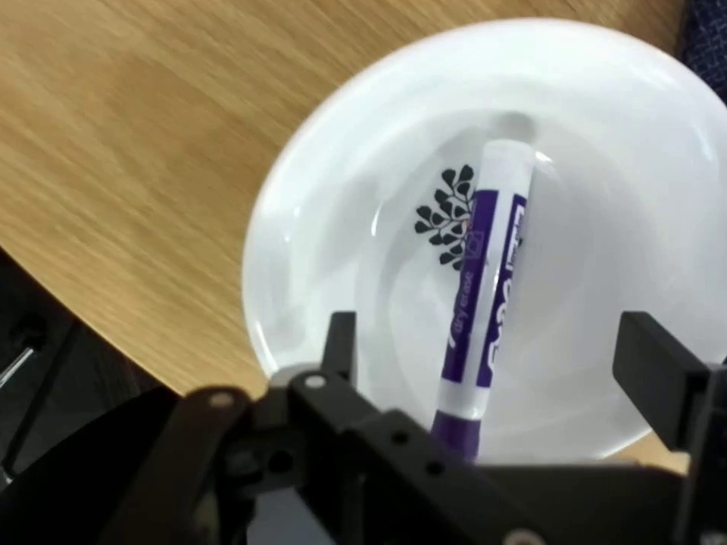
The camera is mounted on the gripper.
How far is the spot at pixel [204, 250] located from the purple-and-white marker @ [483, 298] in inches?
4.4 in
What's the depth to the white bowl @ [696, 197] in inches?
6.4 in
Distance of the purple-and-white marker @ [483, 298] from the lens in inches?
6.4 in
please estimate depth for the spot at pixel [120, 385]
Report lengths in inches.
46.0 in
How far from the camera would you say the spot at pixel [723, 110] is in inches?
5.5 in
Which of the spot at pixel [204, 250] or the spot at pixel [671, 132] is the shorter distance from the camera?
The spot at pixel [671, 132]
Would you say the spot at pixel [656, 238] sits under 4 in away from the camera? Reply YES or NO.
NO
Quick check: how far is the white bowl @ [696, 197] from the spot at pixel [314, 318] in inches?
4.7 in
